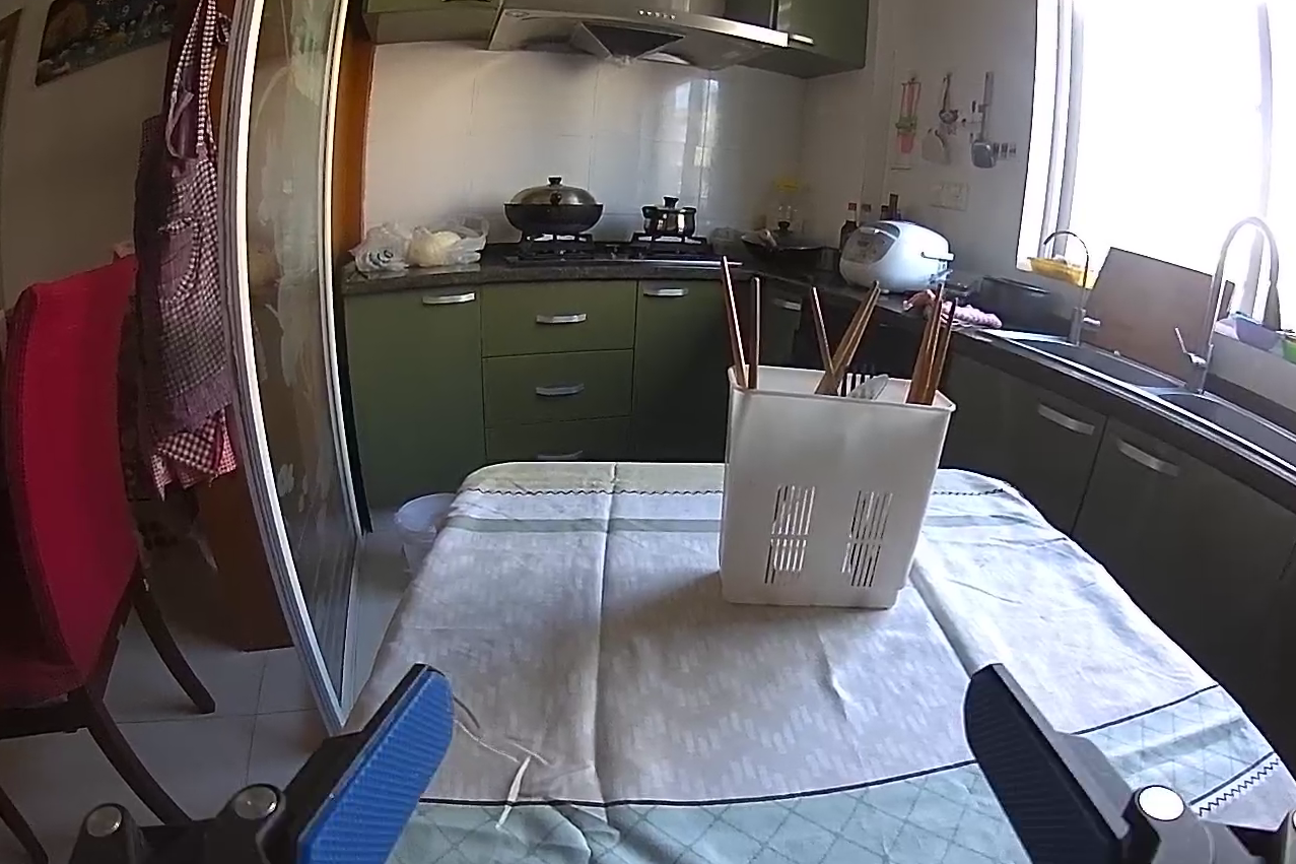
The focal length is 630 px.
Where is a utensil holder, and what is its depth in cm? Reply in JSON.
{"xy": [827, 482], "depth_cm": 39.5}
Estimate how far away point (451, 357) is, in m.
1.66
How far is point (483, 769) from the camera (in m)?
0.29
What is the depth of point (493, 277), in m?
1.61
